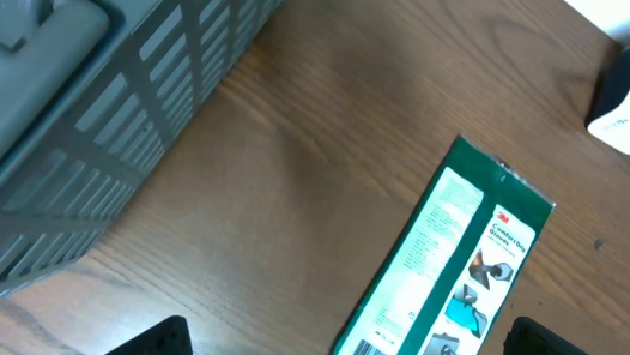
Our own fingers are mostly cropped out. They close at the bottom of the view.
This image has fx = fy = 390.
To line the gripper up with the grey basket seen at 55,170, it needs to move 108mm to the left.
